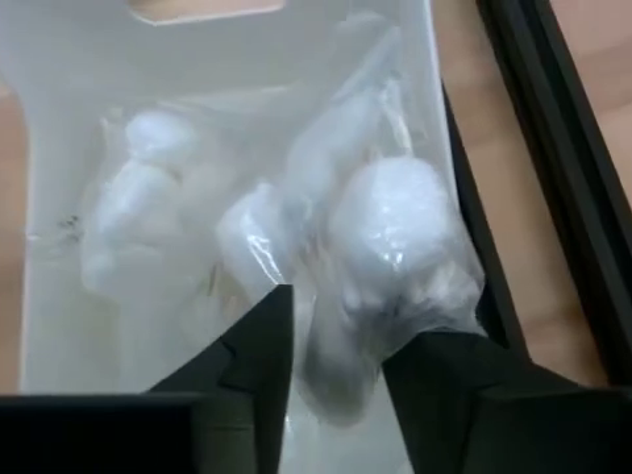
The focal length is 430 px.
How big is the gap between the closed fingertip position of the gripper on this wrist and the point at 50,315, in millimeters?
104

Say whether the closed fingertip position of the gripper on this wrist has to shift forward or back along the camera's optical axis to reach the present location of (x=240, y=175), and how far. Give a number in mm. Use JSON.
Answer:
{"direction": "forward", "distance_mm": 80}

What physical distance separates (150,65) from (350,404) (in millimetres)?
158

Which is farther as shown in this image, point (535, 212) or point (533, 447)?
point (535, 212)

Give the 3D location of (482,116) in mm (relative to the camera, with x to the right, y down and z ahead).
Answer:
(77, -56, 201)

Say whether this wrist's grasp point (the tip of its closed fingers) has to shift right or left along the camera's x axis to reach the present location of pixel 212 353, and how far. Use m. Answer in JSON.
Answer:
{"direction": "left", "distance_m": 0.024}

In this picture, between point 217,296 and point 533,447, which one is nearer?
point 533,447

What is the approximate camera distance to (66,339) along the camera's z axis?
0.148 meters

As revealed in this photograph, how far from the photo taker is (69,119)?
162mm

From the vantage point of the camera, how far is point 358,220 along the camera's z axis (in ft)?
0.282

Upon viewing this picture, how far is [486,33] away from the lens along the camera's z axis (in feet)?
0.684

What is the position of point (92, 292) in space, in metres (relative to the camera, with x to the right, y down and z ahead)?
(-0.083, 0.021, 0.156)

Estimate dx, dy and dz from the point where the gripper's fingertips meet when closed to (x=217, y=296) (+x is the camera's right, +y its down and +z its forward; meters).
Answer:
(-0.048, 0.006, 0.066)

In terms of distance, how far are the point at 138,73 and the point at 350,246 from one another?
14.5 cm

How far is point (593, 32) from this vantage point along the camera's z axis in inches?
8.09

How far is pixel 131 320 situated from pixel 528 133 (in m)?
0.191

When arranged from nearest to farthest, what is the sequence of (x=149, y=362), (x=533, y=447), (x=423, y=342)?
(x=533, y=447)
(x=423, y=342)
(x=149, y=362)

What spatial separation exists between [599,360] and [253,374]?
0.175 metres

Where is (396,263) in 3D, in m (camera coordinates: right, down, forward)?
(0.015, 0.005, 0.081)

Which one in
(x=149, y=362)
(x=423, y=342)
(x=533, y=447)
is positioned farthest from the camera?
(x=149, y=362)

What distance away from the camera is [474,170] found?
0.646 ft

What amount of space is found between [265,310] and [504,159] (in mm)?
154

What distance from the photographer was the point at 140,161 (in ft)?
0.522

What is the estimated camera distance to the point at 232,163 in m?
0.190

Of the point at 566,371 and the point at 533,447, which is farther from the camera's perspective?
the point at 566,371

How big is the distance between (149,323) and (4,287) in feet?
0.283

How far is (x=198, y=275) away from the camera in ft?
0.575
